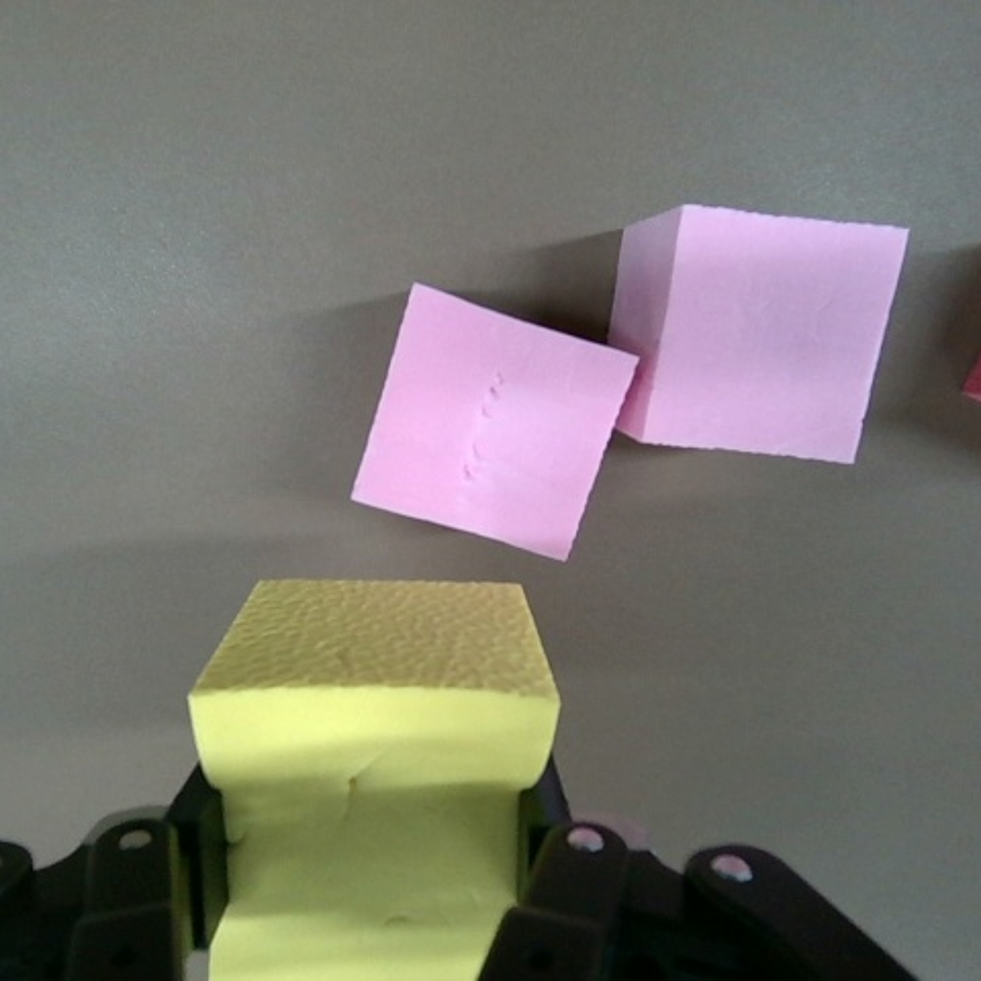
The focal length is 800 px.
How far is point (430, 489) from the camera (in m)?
0.22
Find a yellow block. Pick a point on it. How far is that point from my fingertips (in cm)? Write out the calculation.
Where the fingertips would meet: pixel (379, 798), depth: about 16.4 cm
Yellow block: pixel (375, 716), depth: about 13.0 cm
Ahead = object depth - fingertip depth = 13.0 - 16.4 = -3.4 cm
Right of the fingertips: about 0.1 cm
Down from the fingertips: about -2.7 cm
Straight-line distance = sqrt(ahead^2 + right^2 + down^2) = sqrt((-3.4)^2 + 0.1^2 + (-2.7)^2) = 4.3 cm
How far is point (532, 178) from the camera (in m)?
0.26
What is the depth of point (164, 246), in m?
0.26
